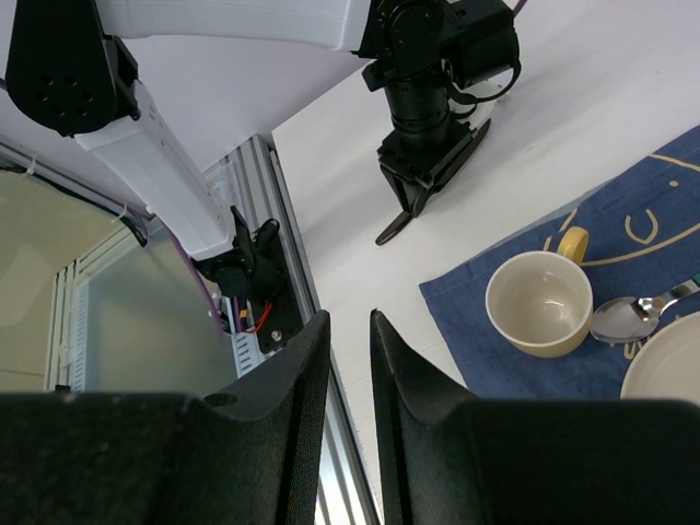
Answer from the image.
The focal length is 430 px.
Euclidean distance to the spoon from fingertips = 335 millimetres.
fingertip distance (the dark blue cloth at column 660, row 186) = 417 millimetres.
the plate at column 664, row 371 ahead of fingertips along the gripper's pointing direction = 74 millimetres.
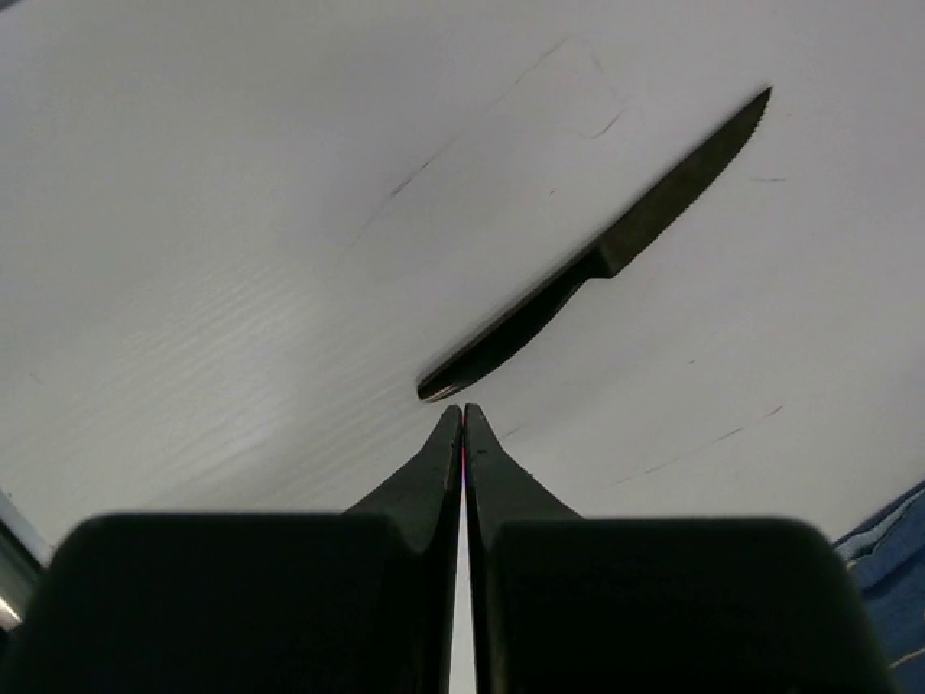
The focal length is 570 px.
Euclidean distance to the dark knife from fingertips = 151 millimetres.
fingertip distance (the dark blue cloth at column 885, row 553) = 296 millimetres.
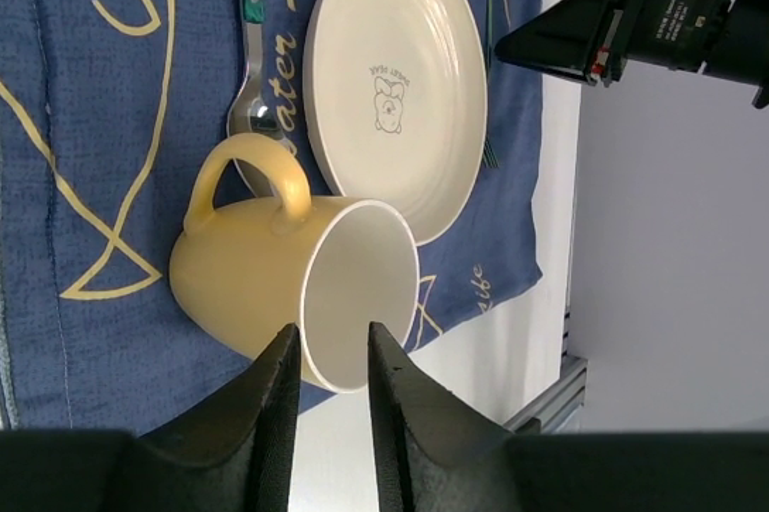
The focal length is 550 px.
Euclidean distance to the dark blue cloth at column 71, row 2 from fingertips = 174 millimetres.
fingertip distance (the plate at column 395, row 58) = 284 millimetres.
